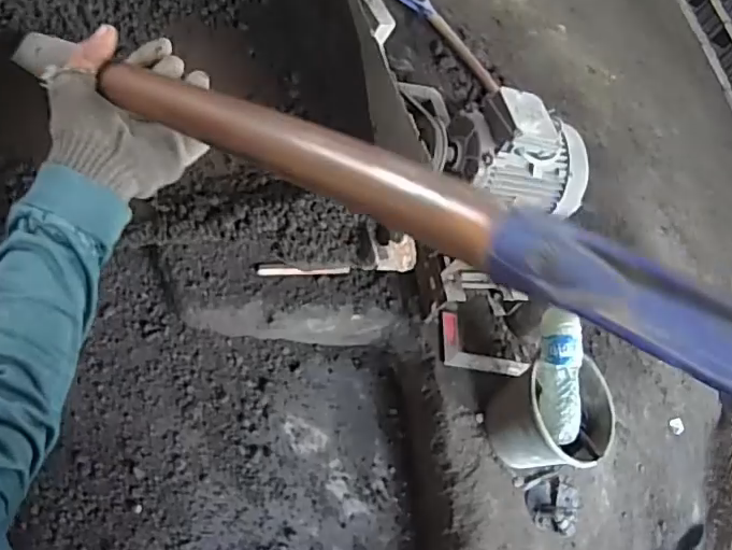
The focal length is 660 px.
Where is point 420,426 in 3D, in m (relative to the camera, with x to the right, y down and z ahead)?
(0.128, 0.348, 1.501)

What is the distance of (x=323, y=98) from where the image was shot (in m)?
0.77

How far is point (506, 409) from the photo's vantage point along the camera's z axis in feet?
4.66

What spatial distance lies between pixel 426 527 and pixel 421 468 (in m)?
0.14

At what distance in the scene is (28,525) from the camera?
44.77 inches

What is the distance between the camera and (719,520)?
0.722 ft

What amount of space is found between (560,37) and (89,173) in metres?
2.37

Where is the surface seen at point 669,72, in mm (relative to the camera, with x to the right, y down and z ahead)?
(1383, -911, 2666)

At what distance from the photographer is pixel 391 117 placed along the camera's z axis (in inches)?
26.22

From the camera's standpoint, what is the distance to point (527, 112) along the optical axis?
1.26 meters

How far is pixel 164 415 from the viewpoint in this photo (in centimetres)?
136.9

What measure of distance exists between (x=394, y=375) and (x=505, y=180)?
56.7 cm

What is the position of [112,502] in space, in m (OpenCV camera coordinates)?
(-0.515, 0.467, 1.233)

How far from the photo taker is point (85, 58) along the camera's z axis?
1.445 ft

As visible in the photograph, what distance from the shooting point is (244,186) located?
2.226 feet

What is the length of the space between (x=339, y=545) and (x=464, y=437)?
14.58 inches

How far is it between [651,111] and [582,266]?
8.128ft

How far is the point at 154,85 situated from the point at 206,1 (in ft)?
1.44
